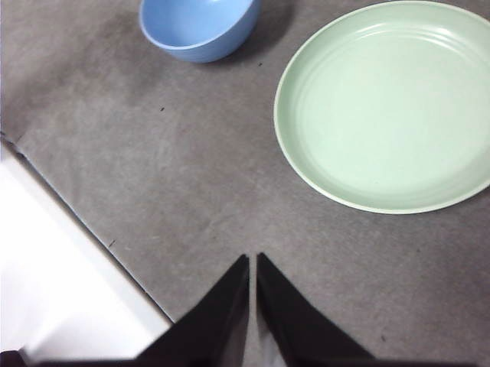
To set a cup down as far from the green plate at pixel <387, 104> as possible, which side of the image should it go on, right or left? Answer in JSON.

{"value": "left"}

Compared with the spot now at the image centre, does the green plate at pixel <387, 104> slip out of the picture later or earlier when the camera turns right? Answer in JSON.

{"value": "later"}

